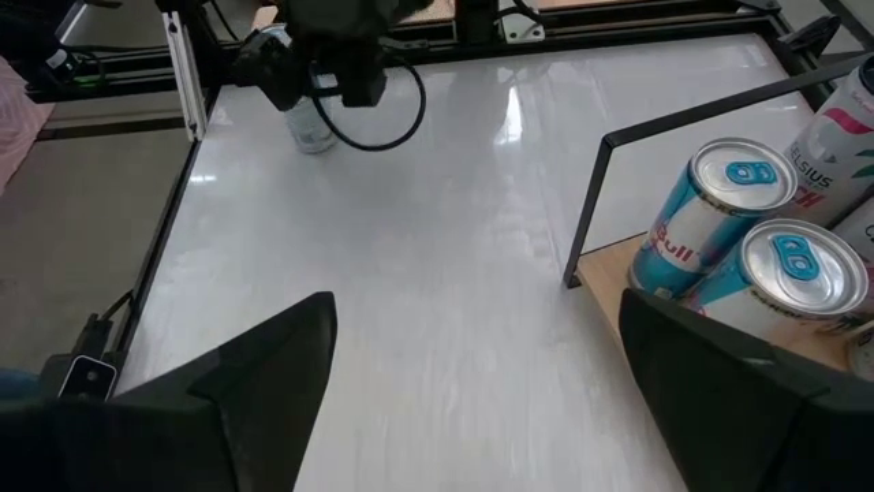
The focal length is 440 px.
Please report the distance between the fingertips and the can at x=739, y=182. Roughly is fine.
Answer: About 8 in.
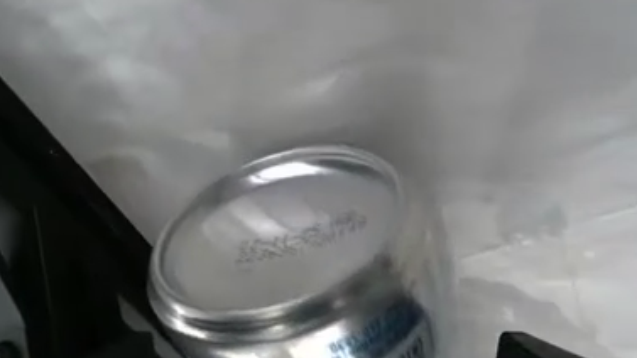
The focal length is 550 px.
Please report the distance between the fingertips and the can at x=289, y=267. Roughly is fine.
Answer: About 1 in.
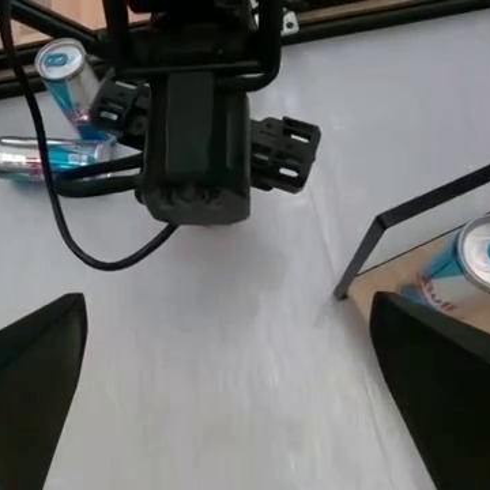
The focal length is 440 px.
Please report the distance between the fingertips and the can at x=489, y=263. Roughly is fine.
Answer: About 9 in.
